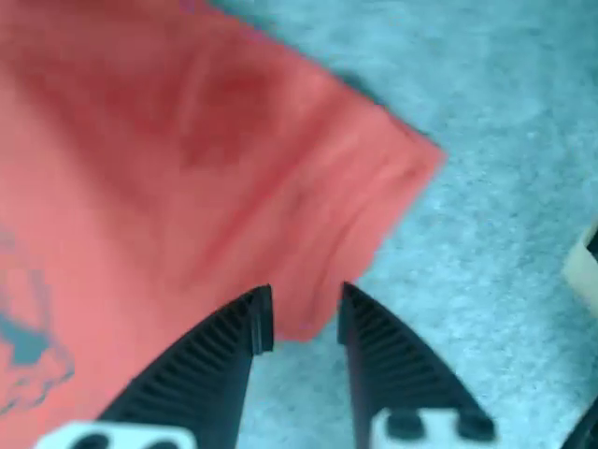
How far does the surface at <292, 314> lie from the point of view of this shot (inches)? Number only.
7.3
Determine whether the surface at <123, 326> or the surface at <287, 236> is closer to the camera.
surface at <287, 236>
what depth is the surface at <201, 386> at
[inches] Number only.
3.5
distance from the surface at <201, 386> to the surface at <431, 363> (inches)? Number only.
2.0
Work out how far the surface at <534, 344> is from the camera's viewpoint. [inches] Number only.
7.9
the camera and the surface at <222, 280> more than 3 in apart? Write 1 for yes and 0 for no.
1
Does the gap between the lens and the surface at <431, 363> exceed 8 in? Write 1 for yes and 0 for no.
0
